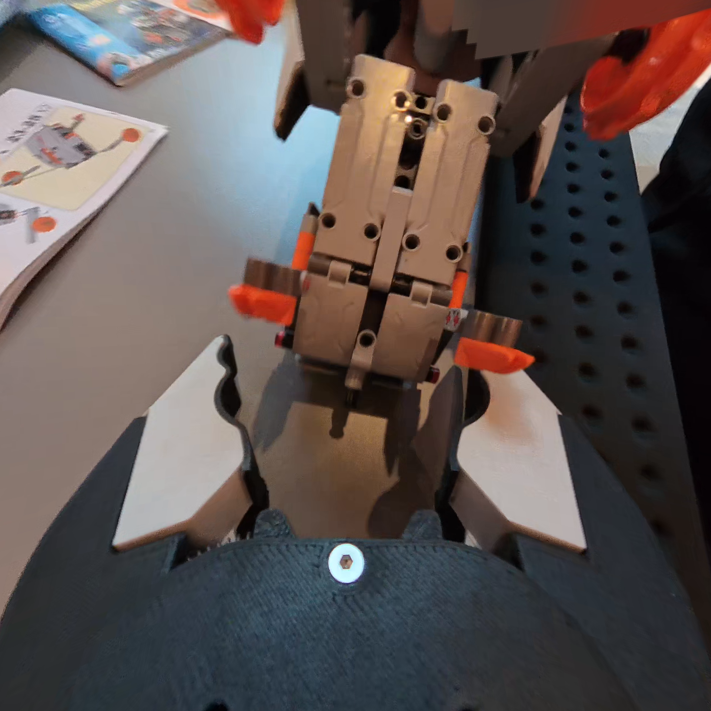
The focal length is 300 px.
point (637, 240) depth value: 7.1 in
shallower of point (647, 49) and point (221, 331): point (647, 49)
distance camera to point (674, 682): 1.6 in
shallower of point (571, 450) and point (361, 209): point (571, 450)
